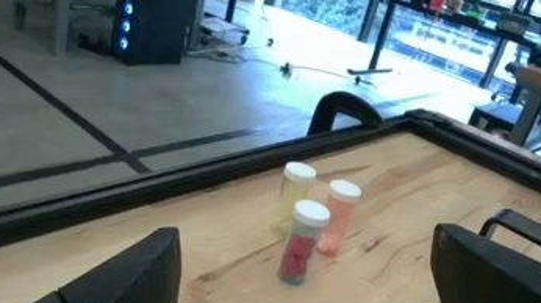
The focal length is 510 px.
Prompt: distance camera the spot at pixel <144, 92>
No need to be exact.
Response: about 261cm

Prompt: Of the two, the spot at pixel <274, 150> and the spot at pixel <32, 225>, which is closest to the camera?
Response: the spot at pixel <32, 225>

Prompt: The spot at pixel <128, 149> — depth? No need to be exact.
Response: about 201cm

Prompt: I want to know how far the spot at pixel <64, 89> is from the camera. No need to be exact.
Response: about 241cm

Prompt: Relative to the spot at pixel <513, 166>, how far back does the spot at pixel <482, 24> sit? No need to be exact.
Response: about 221cm

